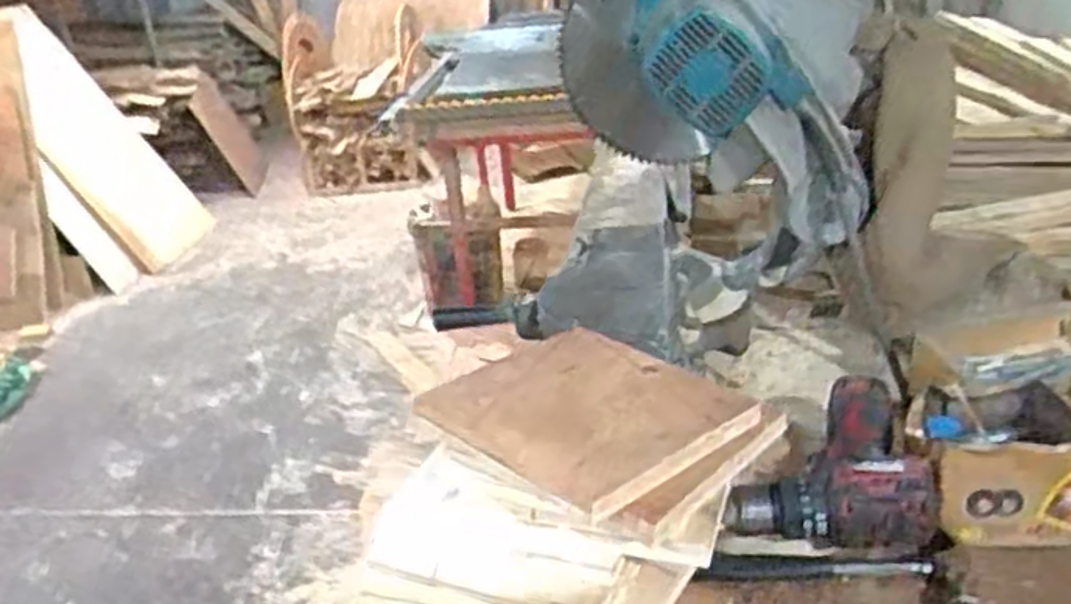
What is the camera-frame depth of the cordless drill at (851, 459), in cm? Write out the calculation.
Edges: (727, 500), (939, 500)
Physical span across the line of sight: about 16.9 cm
Span in the image = 939 - 727 = 212 px
Focal length: about 990 px
Depth = focal length * physical span / span in the image = 990 * 16.9 / 212 = 78.9 cm
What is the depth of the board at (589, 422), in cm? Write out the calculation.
Edges: (416, 399), (761, 413)
Physical span across the line of sight: about 23.7 cm
Span in the image = sqrt((761 - 416)^2 + (413 - 399)^2) = 345 px
Depth = focal length * physical span / span in the image = 990 * 23.7 / 345 = 68.0 cm
